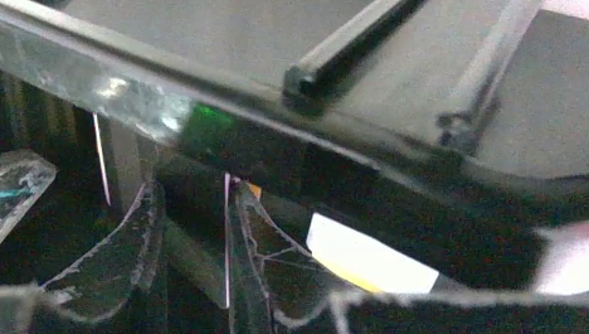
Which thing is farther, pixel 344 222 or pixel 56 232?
pixel 56 232

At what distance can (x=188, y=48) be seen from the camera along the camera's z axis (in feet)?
0.273

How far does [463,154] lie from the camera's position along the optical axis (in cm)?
6.7

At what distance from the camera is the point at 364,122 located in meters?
0.068

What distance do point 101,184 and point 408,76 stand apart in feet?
0.474

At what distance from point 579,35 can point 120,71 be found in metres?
0.081

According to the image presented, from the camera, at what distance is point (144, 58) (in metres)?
0.073

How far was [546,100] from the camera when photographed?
84 millimetres

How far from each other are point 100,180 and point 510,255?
159mm

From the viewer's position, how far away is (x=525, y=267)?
0.204ft

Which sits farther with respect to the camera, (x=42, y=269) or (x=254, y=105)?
(x=42, y=269)

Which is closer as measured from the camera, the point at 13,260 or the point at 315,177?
the point at 315,177

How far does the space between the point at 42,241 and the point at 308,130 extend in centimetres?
14.0

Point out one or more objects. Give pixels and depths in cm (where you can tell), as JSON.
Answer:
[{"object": "box", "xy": [242, 14], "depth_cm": 9.5}, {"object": "card", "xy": [225, 231]}]

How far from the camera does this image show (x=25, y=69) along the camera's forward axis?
0.268 feet

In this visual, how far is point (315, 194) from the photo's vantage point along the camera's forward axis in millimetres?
70

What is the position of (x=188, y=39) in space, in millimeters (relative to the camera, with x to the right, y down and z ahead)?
(-17, -21, 86)

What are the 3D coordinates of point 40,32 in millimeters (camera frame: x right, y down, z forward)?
(-38, -20, 76)
